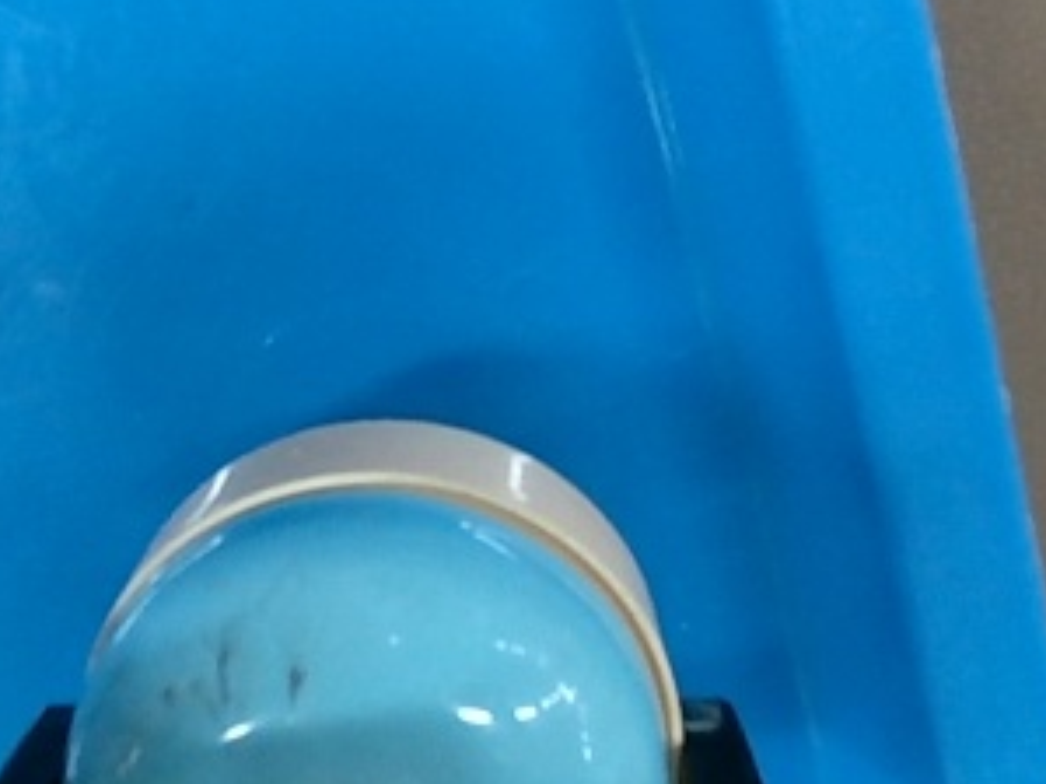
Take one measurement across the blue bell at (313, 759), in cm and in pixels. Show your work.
Real span ≈ 5.8 cm
Endpoints: (68, 759), (676, 759)
Apparent span = 676 - 68 = 608 px
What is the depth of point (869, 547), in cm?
14.5
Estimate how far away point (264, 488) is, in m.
0.14
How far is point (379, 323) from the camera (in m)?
0.16
